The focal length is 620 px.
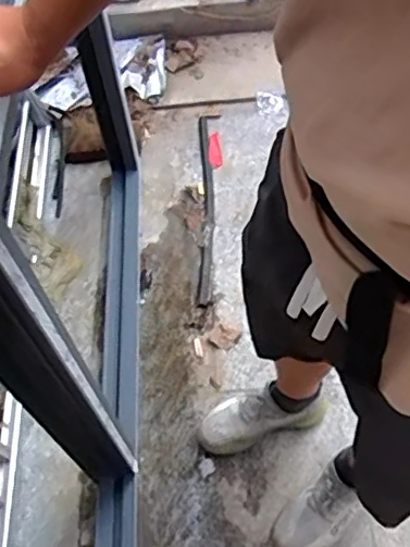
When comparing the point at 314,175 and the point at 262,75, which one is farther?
the point at 262,75

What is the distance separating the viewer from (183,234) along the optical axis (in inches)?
66.08

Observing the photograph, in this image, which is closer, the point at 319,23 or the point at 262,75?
the point at 319,23

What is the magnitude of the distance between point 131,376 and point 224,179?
625 millimetres

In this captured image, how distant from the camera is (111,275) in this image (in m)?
1.63

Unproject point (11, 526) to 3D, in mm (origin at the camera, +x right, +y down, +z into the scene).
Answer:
(-403, 522, 1356)

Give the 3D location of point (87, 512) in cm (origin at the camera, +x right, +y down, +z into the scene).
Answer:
(-24.9, 50.2, 137.7)

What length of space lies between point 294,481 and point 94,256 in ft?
2.44

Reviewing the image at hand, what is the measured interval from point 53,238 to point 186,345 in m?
0.49

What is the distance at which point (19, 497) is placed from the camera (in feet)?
4.55

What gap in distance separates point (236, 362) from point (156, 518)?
375mm

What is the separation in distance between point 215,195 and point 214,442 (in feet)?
2.26

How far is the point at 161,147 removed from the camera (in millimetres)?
1819

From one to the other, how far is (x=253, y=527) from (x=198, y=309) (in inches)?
19.84

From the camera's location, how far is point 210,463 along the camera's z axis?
4.565 ft

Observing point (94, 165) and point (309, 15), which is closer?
point (309, 15)

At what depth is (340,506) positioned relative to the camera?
1.26 metres

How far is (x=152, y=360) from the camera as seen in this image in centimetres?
151.6

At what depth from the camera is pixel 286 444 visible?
139.7 centimetres

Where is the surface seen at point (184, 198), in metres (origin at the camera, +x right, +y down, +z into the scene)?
(-0.059, -0.214, 1.743)

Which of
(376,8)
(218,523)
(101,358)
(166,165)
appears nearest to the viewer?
(376,8)

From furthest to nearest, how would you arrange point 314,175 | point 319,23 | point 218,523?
point 218,523, point 314,175, point 319,23

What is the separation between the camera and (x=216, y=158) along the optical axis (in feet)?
5.95
